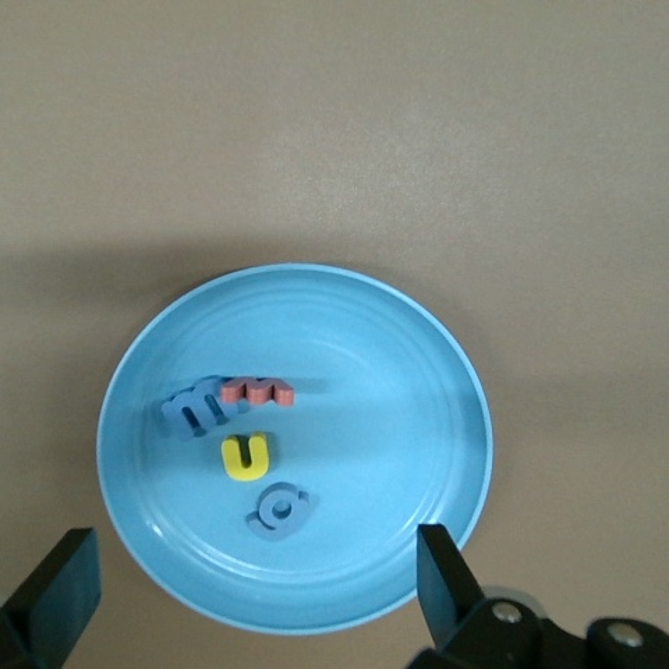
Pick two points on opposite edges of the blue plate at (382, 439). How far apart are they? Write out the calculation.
Physical size: about 19.6 cm
Opposite edges: (160, 583), (425, 310)
Size in the image = sqrt((425 - 160)^2 + (583 - 310)^2) = 380 px
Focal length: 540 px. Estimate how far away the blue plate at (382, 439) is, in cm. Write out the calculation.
Distance from the camera = focal length * physical size / size in the image = 540 * 19.6 / 380 = 27.9 cm
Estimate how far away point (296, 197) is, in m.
0.269
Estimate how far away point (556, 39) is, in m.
0.256
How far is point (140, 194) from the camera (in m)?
0.268
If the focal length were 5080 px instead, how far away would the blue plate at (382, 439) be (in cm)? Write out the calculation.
Distance from the camera = focal length * physical size / size in the image = 5080 * 19.6 / 380 = 262.0 cm
